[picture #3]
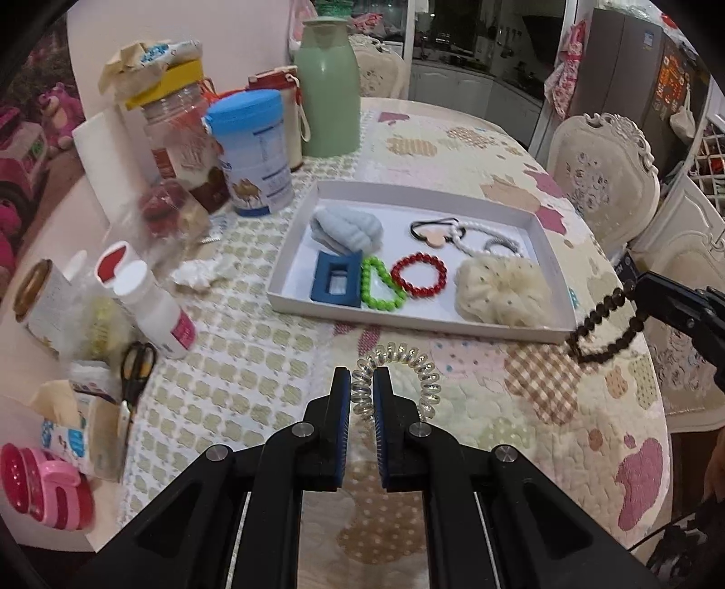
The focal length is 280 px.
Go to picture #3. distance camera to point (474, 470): 0.06 m.
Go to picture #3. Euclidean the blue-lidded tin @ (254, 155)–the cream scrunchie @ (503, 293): 0.34 m.
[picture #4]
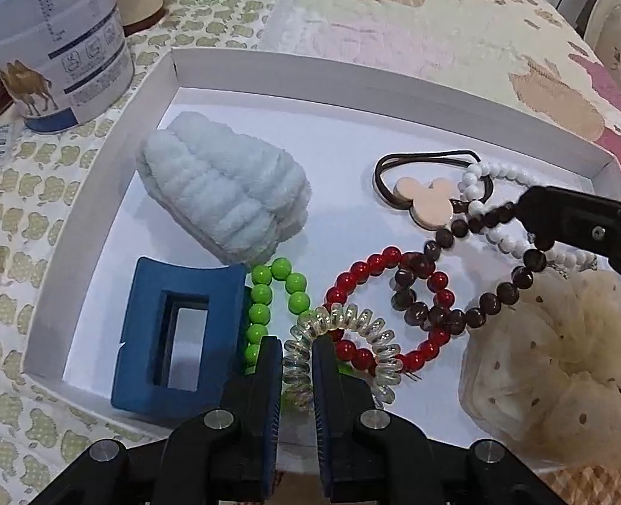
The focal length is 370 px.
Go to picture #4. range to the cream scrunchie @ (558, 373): 0.14 m.
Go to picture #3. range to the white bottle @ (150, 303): 0.19 m.
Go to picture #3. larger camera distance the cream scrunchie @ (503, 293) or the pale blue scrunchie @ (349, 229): The pale blue scrunchie.
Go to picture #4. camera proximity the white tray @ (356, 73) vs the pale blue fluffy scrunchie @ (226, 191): The pale blue fluffy scrunchie.
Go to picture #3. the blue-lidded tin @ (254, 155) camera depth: 0.30 m.
